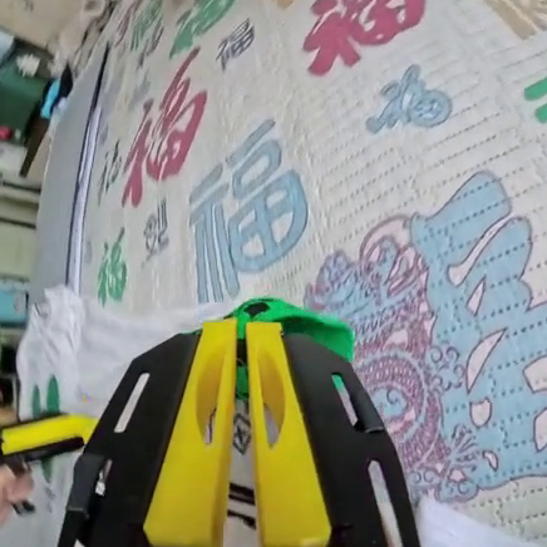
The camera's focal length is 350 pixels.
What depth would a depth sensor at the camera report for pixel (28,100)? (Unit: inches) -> 54.9 inches
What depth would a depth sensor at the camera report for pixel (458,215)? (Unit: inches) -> 6.9 inches
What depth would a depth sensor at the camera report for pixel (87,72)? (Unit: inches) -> 38.3 inches
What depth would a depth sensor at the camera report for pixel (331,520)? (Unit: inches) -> 2.2 inches
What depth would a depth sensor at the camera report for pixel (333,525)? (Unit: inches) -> 2.2 inches
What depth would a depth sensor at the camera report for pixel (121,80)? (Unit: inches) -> 25.8 inches
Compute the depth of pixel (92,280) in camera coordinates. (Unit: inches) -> 19.9 inches
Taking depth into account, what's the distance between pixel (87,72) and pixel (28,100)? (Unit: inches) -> 29.6 inches
